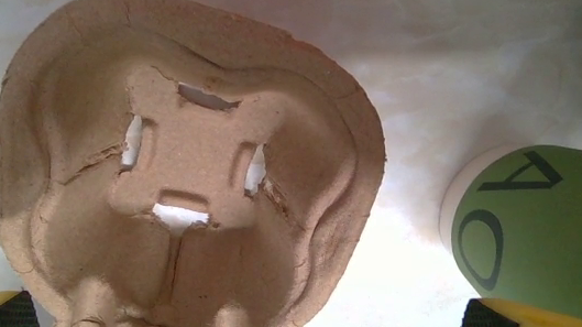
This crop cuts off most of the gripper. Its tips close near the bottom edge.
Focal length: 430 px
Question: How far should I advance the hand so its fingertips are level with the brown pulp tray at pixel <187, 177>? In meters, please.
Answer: about 0.076 meters

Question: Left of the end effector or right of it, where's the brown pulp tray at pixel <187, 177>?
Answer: left

